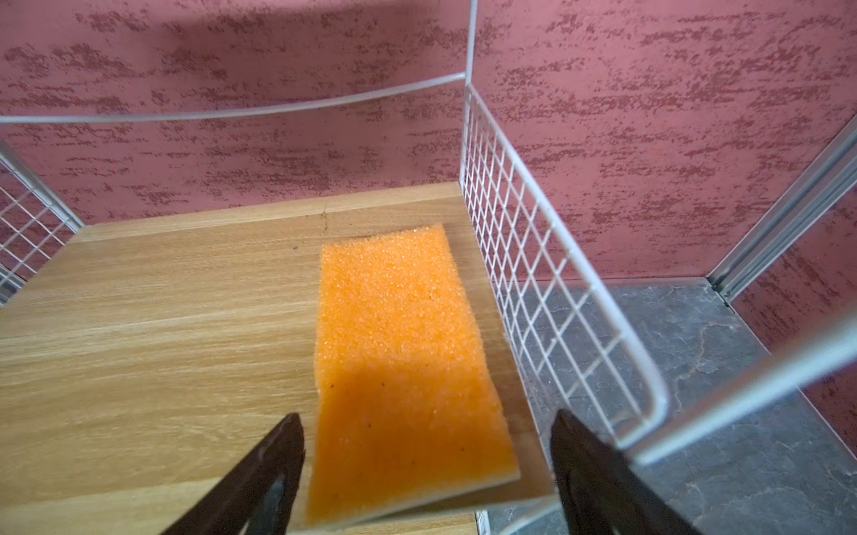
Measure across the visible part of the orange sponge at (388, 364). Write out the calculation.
Actual span ~ 11.1 cm
Edges: (364, 239), (415, 501)
Span in the image = sqrt((415 - 364)**2 + (501 - 239)**2) = 267 px
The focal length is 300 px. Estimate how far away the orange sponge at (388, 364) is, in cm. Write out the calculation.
Distance from the camera = focal length * actual span / span in the image = 300 * 11.1 / 267 = 12.5 cm
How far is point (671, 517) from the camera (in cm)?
5.8
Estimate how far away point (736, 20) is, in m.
0.27
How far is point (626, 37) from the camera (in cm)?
27.6
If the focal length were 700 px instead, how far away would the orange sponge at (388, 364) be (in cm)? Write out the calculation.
Distance from the camera = focal length * actual span / span in the image = 700 * 11.1 / 267 = 29.1 cm
